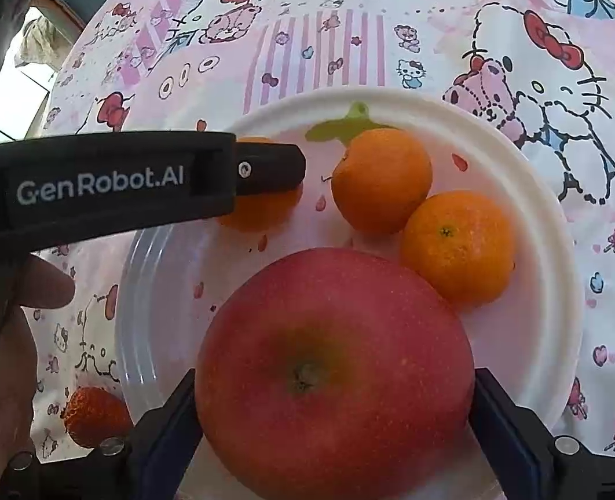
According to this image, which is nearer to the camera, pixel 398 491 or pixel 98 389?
pixel 398 491

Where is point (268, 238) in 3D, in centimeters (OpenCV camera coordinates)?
(-1.9, -0.6, 17.6)

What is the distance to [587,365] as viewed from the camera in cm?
9.3

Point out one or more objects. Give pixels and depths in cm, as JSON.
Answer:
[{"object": "big red apple", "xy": [335, 379], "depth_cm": 7.8}, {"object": "strawberry", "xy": [94, 417], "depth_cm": 14.4}]

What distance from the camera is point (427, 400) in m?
0.076

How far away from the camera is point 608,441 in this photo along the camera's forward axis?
80 millimetres

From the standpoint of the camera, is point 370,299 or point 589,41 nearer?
point 370,299

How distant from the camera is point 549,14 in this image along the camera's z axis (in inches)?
5.90

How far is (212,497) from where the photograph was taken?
0.111 meters

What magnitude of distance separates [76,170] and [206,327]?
126mm

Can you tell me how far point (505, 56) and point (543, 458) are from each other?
0.595 ft

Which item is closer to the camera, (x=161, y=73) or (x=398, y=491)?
(x=398, y=491)

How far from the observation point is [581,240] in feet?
0.372

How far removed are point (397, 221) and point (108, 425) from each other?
16.9 cm

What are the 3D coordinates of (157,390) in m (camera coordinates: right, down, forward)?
(-0.070, 0.062, 0.144)

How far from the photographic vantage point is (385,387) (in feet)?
0.247

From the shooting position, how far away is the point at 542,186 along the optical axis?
117 millimetres

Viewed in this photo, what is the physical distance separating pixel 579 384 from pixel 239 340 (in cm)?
11.6
